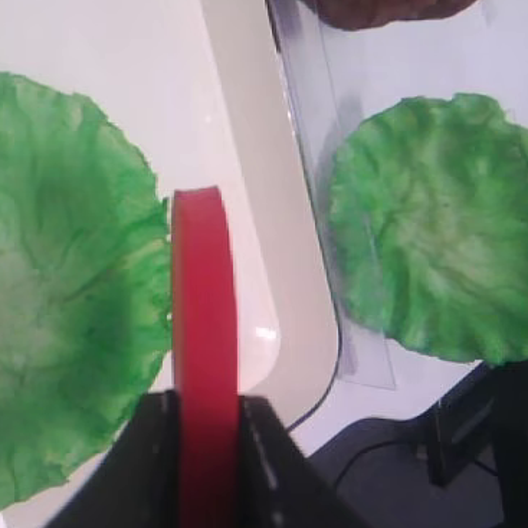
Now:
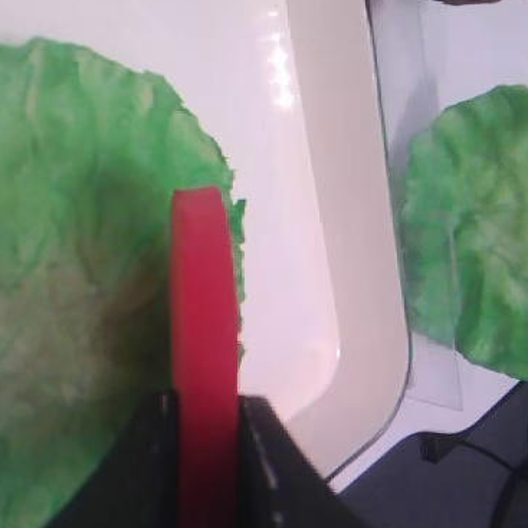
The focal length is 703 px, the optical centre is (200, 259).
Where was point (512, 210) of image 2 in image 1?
[426, 207]
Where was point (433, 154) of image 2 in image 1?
[355, 161]
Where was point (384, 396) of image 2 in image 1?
[320, 375]
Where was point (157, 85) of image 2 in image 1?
[85, 104]
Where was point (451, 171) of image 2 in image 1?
[371, 176]
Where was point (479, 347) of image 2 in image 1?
[412, 334]
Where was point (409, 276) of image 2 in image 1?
[340, 270]
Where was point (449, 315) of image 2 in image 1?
[378, 303]
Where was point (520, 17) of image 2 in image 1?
[440, 41]
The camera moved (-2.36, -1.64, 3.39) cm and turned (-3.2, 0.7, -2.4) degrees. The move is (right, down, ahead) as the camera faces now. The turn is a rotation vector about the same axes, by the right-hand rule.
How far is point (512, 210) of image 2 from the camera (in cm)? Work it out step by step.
Same point in image 1: (426, 207)
Lens distortion: small
Corrected for the turn = (426, 207) rotated by (3.2, -0.7, 2.4) degrees = (421, 177)
Shift in x = 421 − 512 = -91 px
Pixels from centre = 421 − 200 = 221 px
Depth = (focal length × move right − pixels from centre × move ahead) ÷ shift = (703 × (-2.36) − 221 × 3.39) ÷ (-91) = (-1659.08 − 749.19) ÷ (-91) = -2408.27 ÷ (-91) = 26.5 cm
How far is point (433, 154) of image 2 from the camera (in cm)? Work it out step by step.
Same point in image 1: (355, 161)
Lens distortion: small
Corrected for the turn = (355, 161) rotated by (3.2, -0.7, 2.4) degrees = (352, 127)
Shift in x = 352 − 433 = -81 px
Pixels from centre = 352 − 200 = 152 px
Depth = (focal length × move right − pixels from centre × move ahead) ÷ shift = (703 × (-2.36) − 152 × 3.39) ÷ (-81) = (-1659.08 − 515.28) ÷ (-81) = -2174.36 ÷ (-81) = 26.8 cm
